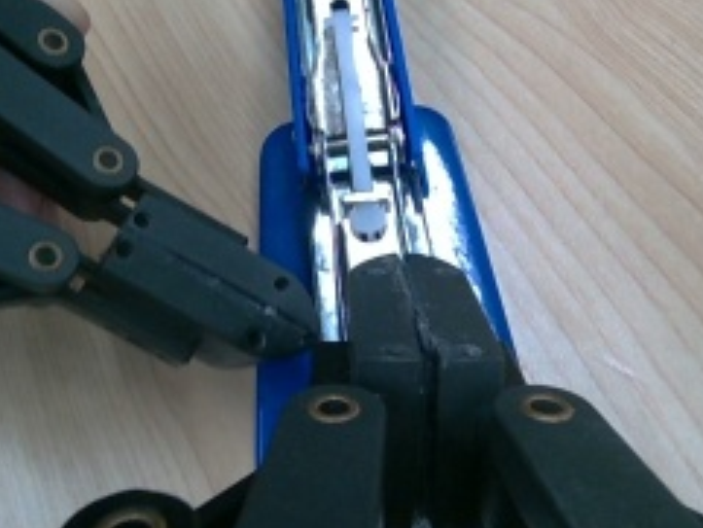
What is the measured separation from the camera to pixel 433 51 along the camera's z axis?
7.11 inches

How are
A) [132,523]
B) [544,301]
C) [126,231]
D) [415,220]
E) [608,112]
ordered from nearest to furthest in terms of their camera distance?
[132,523], [126,231], [415,220], [544,301], [608,112]

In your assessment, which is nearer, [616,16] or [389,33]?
[389,33]

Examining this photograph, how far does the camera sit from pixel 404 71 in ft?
0.447

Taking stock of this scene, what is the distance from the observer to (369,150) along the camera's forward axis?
13.1cm

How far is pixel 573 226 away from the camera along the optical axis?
0.155 metres

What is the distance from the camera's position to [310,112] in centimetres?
13.6

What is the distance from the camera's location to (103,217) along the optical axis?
11.5 cm

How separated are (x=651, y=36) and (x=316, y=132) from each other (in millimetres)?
108

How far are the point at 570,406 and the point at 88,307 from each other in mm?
79

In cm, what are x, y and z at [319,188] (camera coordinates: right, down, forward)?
(-0.7, -1.6, 13.4)

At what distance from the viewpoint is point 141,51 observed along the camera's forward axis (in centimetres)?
18.9

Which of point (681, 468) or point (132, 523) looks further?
point (681, 468)

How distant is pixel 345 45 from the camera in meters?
0.141

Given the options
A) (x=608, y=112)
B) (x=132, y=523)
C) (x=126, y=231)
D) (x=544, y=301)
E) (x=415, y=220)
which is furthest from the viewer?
(x=608, y=112)

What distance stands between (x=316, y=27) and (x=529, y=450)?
112mm

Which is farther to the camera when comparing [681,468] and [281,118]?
[281,118]

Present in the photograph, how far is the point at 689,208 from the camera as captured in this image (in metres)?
0.154

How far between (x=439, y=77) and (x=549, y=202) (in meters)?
0.048

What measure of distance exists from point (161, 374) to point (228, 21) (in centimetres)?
10.8

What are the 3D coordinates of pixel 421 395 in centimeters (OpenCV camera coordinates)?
(0.9, 1.6, 7.7)

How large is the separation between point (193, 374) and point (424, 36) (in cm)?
11.4

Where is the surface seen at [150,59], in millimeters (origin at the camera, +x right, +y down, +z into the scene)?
(-59, -60, 187)
